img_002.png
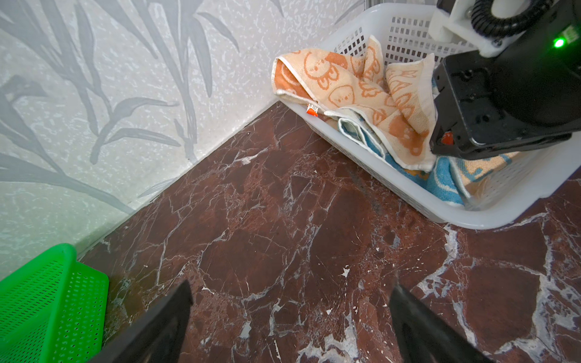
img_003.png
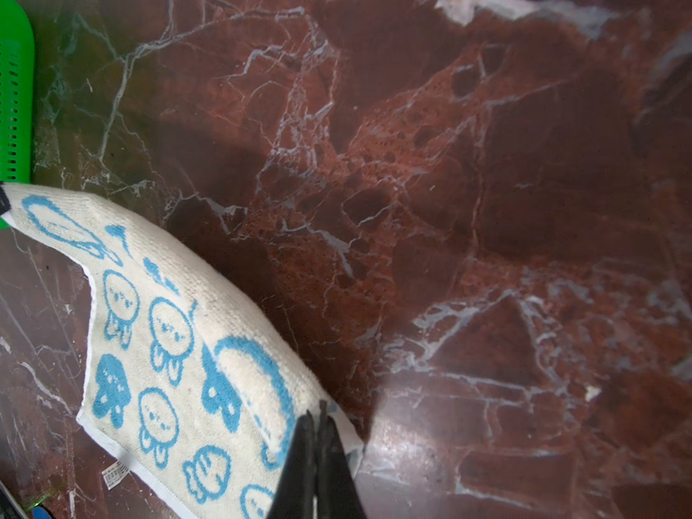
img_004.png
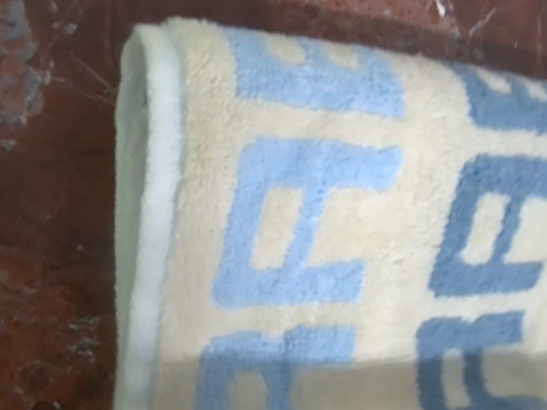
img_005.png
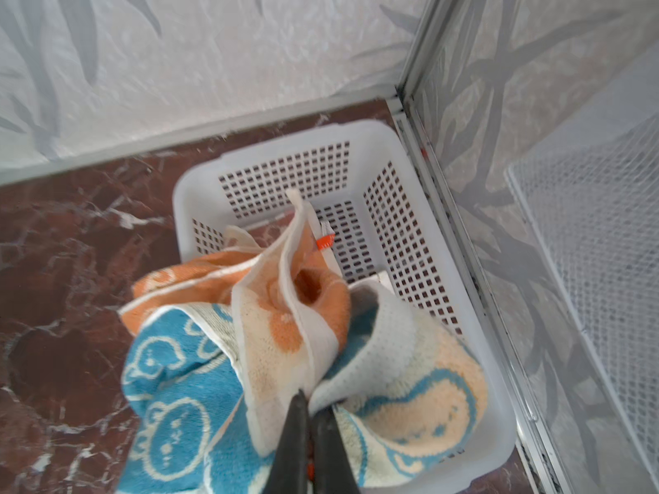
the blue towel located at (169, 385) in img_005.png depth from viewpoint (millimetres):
216
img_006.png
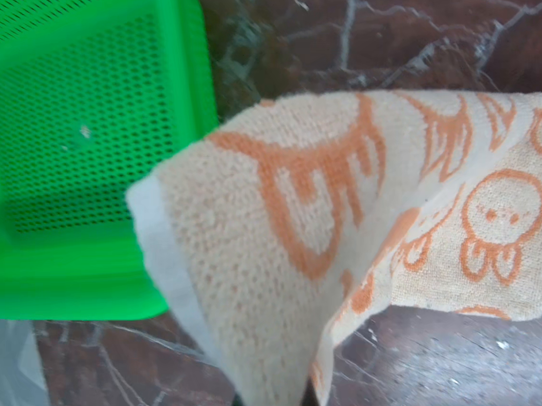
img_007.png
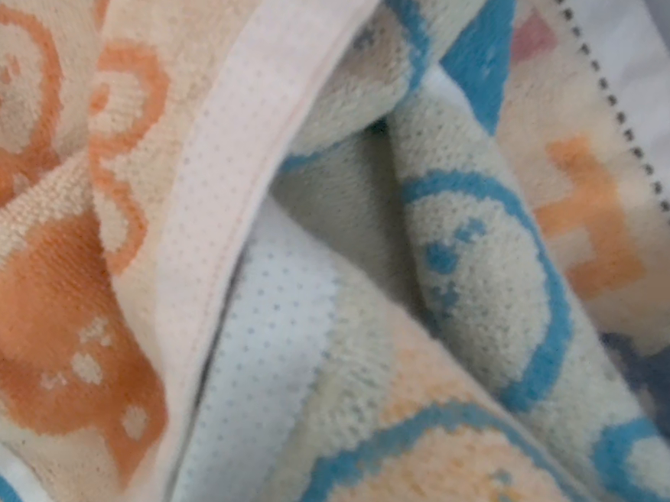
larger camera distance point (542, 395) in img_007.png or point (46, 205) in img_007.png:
point (542, 395) in img_007.png
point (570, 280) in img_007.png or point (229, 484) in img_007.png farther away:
point (570, 280) in img_007.png
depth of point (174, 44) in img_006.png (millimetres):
171
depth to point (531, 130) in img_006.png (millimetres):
175
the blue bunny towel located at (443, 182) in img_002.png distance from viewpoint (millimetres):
204
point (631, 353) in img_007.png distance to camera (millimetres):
155
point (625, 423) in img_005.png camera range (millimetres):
183
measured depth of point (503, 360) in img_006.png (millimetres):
225
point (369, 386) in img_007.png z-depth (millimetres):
77
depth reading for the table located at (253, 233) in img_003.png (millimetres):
181
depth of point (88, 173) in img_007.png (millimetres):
90
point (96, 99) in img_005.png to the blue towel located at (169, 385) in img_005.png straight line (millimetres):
385
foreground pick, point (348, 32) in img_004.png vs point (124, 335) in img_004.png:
point (124, 335) in img_004.png
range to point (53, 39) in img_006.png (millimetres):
317
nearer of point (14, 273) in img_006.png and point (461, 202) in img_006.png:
point (461, 202) in img_006.png
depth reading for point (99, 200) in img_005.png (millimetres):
391
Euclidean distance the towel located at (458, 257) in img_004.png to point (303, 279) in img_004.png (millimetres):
45
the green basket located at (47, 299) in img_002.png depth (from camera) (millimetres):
405
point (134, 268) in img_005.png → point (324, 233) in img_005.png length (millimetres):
272
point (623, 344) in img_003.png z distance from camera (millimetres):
128
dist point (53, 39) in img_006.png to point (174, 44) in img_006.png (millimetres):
231
